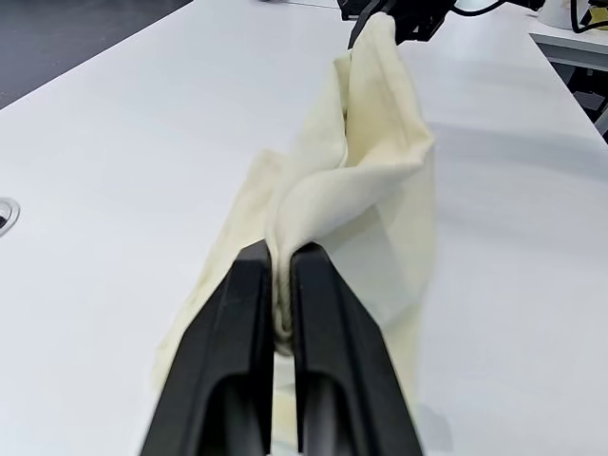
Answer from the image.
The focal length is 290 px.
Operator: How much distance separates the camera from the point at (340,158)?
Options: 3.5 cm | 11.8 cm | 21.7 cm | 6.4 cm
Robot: 11.8 cm
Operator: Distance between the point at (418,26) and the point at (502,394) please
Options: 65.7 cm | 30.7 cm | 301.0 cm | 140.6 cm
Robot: 30.7 cm
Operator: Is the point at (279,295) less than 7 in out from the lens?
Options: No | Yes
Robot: Yes
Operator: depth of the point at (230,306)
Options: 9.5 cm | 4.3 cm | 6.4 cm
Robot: 6.4 cm
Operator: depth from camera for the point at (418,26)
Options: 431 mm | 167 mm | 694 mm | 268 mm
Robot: 268 mm
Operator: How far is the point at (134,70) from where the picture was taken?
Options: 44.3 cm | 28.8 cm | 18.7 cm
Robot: 44.3 cm
